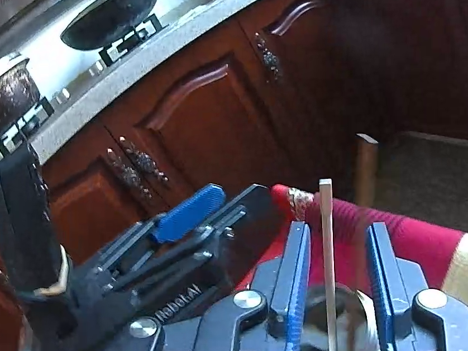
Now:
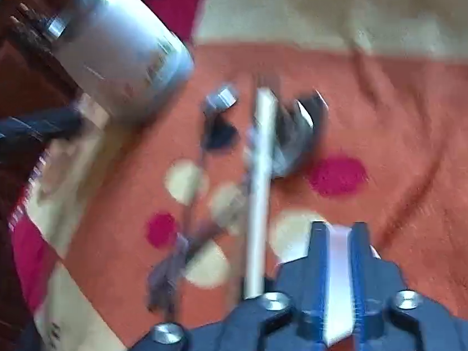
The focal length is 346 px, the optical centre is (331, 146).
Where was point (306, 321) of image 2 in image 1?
on the gripper
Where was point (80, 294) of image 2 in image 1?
out of view
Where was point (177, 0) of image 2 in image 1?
hidden
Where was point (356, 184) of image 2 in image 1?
out of view
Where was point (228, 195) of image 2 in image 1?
out of view
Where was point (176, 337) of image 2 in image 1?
on the gripper
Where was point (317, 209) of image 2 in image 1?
out of view
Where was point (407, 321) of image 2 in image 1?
on the gripper
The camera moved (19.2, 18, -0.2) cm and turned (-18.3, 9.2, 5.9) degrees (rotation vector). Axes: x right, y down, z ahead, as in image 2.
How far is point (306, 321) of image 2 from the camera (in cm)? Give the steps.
Match in image 1: it moves with the camera, so can't triangulate
Depth ≈ 7.5 cm
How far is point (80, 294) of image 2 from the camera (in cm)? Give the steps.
Match in image 1: out of view, so can't triangulate
Depth ≈ 22.1 cm
